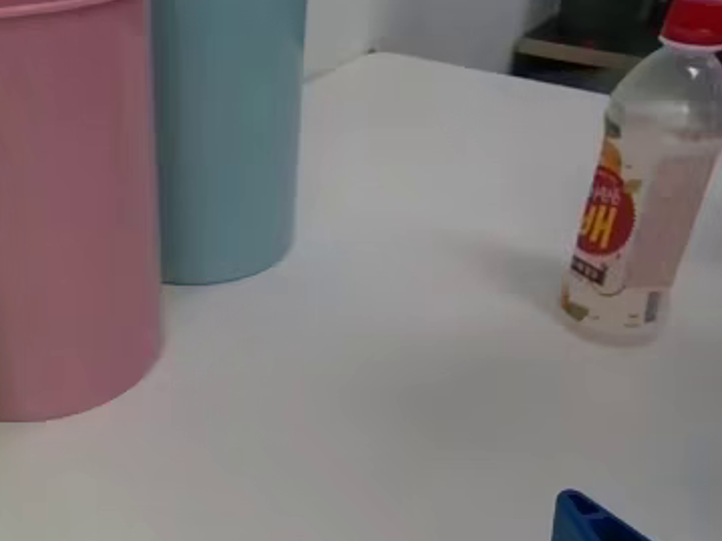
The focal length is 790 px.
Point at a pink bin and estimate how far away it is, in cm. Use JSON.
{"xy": [11, 135], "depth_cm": 32.4}
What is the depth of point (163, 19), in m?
0.430
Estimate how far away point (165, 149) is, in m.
0.471
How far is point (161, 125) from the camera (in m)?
0.464
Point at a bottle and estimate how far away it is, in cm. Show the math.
Position in the image: (662, 139)
Opposite edges: (601, 150), (708, 180)
Size in pixels = sqrt((708 - 601)^2 + (180 - 150)^2) = 111 px
Physical size: about 6.0 cm
Depth = focal length * physical size / size in pixels = 790 * 6.0 / 111 = 42.7 cm
